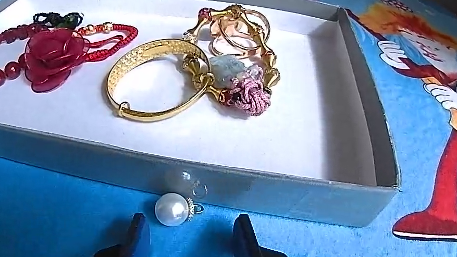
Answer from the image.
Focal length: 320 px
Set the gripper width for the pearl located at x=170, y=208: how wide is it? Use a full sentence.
To fit around the pearl located at x=170, y=208, the fingers should spread 0.5 in.
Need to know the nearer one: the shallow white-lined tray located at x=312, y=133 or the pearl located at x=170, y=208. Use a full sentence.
Between the shallow white-lined tray located at x=312, y=133 and the pearl located at x=170, y=208, the one more in the foreground is the pearl.
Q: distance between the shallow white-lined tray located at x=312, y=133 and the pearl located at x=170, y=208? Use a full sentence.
The shallow white-lined tray located at x=312, y=133 and the pearl located at x=170, y=208 sit about 3.5 in from each other.
